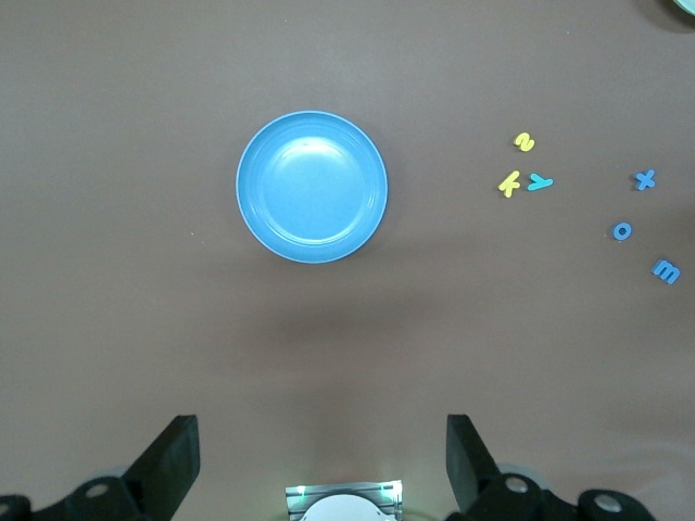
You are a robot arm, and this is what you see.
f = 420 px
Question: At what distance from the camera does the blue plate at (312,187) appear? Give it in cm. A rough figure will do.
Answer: 57 cm, roughly.

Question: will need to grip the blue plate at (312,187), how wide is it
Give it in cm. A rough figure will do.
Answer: I'd say 20 cm.

